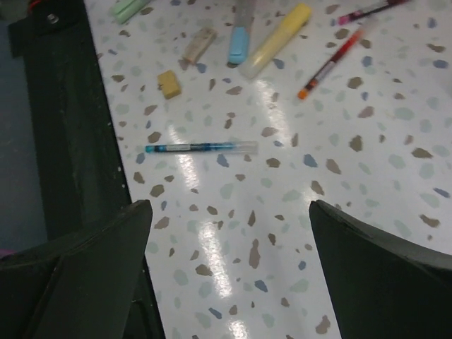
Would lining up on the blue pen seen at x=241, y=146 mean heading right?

Yep.

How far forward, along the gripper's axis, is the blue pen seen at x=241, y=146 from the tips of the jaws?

Close to 15.5cm.

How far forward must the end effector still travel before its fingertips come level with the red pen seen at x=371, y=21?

Something like 29.2cm.

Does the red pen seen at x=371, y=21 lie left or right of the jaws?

I'd say right.

